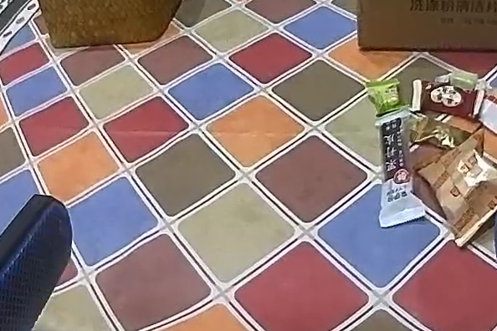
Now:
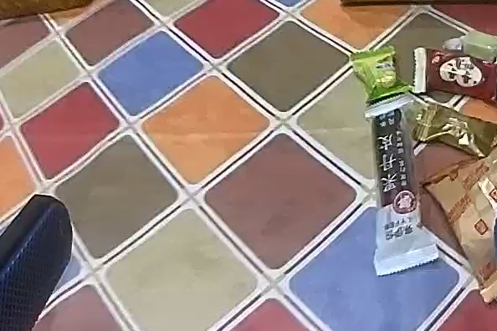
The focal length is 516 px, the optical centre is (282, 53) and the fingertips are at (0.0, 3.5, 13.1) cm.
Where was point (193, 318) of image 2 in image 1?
[245, 254]
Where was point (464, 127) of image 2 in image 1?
[447, 132]
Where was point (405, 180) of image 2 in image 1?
[402, 163]
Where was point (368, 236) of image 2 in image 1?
[375, 201]
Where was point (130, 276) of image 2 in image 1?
[197, 227]
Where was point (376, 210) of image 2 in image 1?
[381, 185]
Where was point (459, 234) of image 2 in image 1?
[440, 198]
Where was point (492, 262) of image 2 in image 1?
[464, 219]
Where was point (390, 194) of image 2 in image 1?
[391, 172]
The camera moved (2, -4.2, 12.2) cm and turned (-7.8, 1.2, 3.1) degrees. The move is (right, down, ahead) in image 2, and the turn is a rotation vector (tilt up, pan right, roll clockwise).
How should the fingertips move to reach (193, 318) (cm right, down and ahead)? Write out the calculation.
Match in image 1: (245, 254)
Lens distortion: too large to triangulate
Depth by eye ≈ 24.2 cm
Right of the camera ≈ -4.7 cm
Down from the camera ≈ 13.9 cm
From the fingertips = (right, down, depth) − fingertips = (-4.7, 13.9, 24.2) − (0.0, 3.5, 13.1) = (-4.7, 10.4, 11.1) cm
Between the fingers? no
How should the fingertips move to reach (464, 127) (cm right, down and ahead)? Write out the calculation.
Match in image 1: (447, 132)
Lens distortion: noticeable, but triangulation still works here
Without the rotation = (447, 132) rotated by (7.8, -1.2, -3.1) degrees = (436, 52)
Shift in y = 52 − 127 = -75 px
Pixels from centre = 52 − 53 = -1 px
Depth = (focal length × move down − pixels from centre × move ahead) / shift = (516 × (-4.2) − (-1) × 12.2) / (-75) = (-2167.2 − (-12.2)) / (-75) = -2155 / (-75) = 28.7 cm
Right of the camera ≈ 10.7 cm
Down from the camera ≈ 4.4 cm
From the fingertips = (right, down, depth) − fingertips = (10.7, 4.4, 28.7) − (0.0, 3.5, 13.1) = (10.7, 0.9, 15.6) cm
Between the fingers? no
